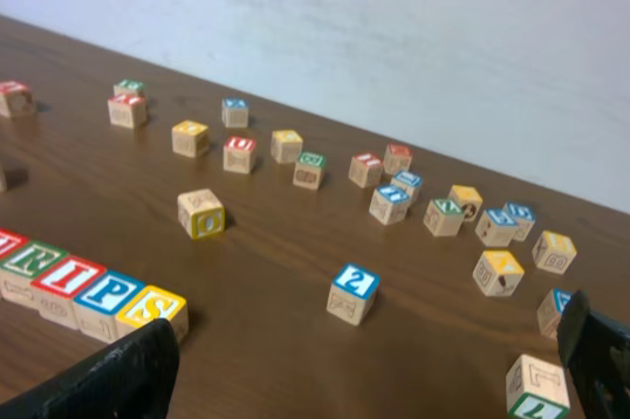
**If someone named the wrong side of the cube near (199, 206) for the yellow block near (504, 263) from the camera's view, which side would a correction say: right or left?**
right

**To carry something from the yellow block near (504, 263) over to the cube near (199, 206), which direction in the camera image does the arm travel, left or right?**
left

